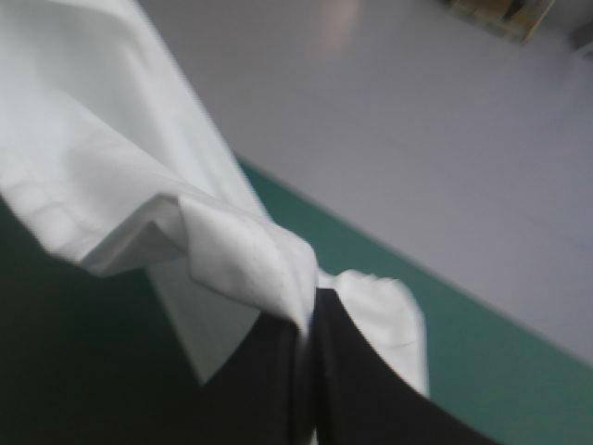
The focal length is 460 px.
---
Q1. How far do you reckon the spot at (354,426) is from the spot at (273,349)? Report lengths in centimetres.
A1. About 2.8 cm

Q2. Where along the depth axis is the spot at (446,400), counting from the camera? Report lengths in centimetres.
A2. About 55.5 cm

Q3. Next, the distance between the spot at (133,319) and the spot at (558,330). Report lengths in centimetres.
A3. About 60.5 cm

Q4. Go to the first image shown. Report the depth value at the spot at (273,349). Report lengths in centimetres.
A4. About 8.7 cm

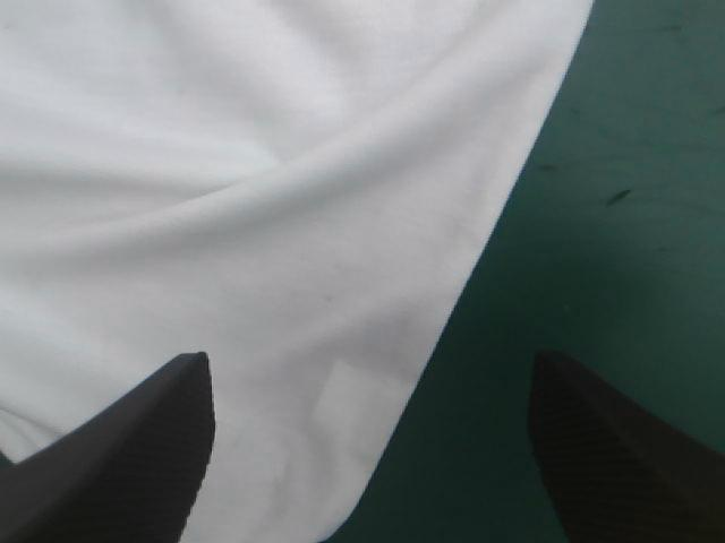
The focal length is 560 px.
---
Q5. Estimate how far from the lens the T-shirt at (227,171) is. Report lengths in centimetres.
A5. About 16.0 cm

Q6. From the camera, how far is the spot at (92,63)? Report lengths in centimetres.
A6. About 16.3 cm

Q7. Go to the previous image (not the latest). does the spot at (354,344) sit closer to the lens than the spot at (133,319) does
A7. Yes

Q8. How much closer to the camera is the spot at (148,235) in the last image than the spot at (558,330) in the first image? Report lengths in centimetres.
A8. 52.4 cm

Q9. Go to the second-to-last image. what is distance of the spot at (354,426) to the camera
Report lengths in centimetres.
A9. About 6.2 cm

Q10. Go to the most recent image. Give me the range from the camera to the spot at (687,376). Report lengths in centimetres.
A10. About 14.6 cm

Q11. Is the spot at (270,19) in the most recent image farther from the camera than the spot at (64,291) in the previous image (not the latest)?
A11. No

